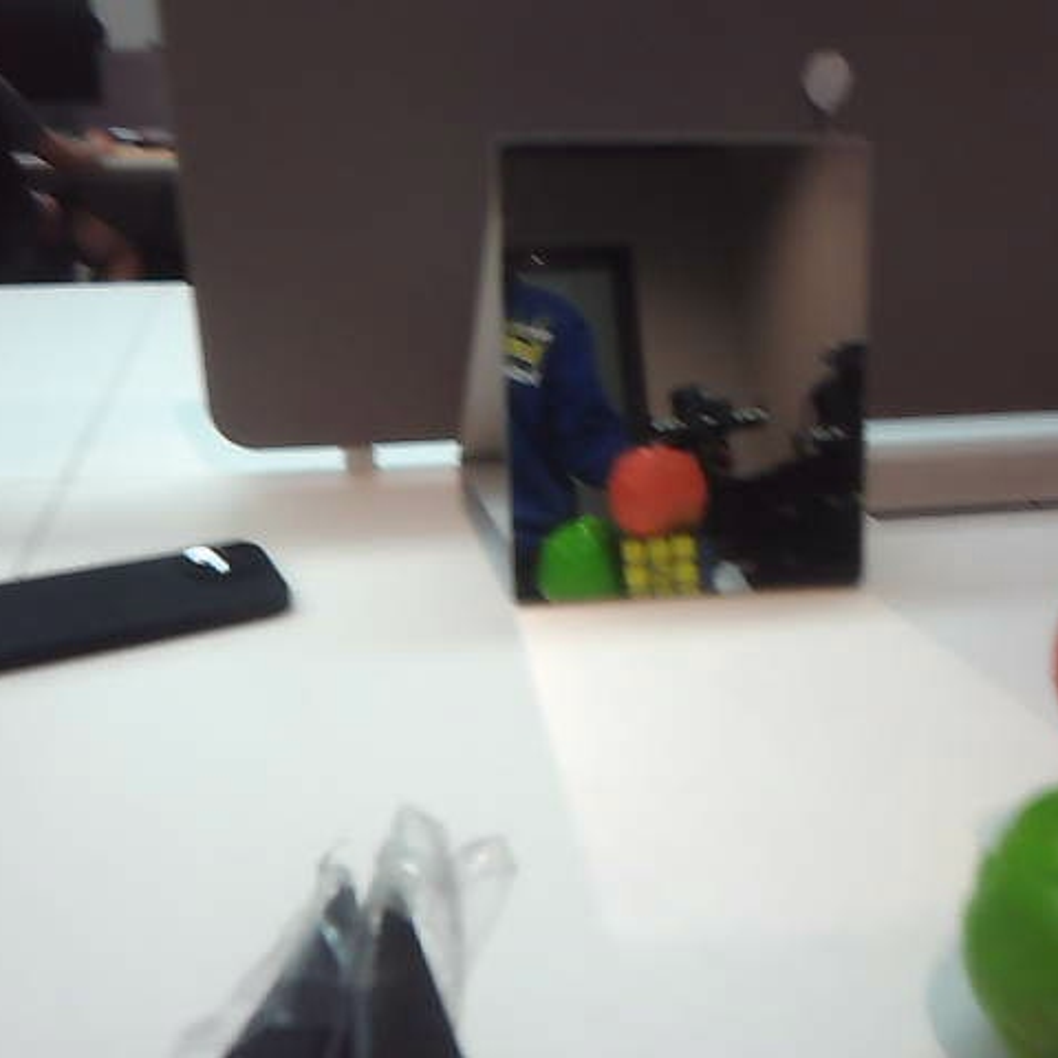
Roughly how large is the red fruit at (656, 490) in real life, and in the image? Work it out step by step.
True span ≈ 5.3 cm
Opposite edges: (609, 490), (706, 490)
Apparent span = 706 − 609 = 97 px
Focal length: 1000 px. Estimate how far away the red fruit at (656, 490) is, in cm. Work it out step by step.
Distance = focal length × true span ÷ apparent span = 1000 × 5.3 ÷ 97 = 54.6 cm
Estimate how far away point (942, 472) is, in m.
0.718
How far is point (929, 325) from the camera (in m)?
0.735
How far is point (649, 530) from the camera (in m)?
0.534
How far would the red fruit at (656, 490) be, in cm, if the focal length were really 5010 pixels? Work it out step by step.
Distance = focal length × true span ÷ apparent span = 5010 × 5.3 ÷ 97 = 273.7 cm
